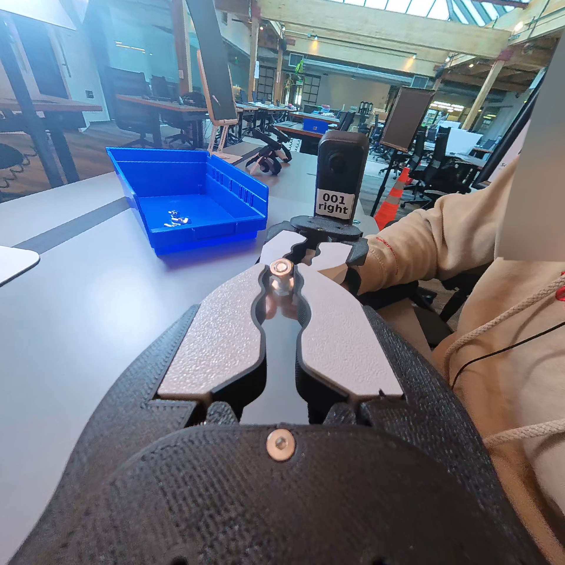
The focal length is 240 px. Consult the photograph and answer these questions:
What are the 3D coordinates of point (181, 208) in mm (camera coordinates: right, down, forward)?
(-231, -169, 540)

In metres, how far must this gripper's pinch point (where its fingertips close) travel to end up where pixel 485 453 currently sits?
0.113

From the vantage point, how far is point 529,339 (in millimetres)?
210

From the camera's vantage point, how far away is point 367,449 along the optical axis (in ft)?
0.161

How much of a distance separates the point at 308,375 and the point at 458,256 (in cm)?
38.0

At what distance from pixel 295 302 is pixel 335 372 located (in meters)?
0.081

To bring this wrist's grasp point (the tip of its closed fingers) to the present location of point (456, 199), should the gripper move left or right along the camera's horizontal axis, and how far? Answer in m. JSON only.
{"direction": "right", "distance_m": 0.266}

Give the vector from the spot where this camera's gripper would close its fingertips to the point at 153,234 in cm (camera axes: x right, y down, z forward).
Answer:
(-18.7, -6.1, 20.0)

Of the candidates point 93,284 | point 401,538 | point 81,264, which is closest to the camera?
point 401,538

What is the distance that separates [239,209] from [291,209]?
184 mm

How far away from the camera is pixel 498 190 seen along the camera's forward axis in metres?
0.310

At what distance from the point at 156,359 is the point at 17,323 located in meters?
0.303

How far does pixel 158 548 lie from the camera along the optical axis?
3.7 centimetres

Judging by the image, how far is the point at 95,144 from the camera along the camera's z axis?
3.678 metres

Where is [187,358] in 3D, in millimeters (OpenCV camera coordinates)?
(-29, 23, 73)

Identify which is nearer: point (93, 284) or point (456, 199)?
point (93, 284)

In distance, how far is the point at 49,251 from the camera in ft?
1.160

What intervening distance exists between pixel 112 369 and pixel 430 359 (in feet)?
1.169

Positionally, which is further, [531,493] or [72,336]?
[72,336]

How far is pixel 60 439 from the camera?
0.591 ft

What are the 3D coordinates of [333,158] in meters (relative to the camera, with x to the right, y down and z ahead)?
(0.048, -0.115, 0.220)

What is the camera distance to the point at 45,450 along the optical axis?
17.4 cm

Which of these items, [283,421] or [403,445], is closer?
[403,445]

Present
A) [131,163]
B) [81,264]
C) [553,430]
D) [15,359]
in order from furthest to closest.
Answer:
[131,163] → [81,264] → [15,359] → [553,430]

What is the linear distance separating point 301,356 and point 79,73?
6.415m

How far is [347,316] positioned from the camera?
9.0cm

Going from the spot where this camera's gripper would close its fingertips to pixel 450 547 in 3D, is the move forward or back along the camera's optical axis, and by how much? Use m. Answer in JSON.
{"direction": "back", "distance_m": 0.107}
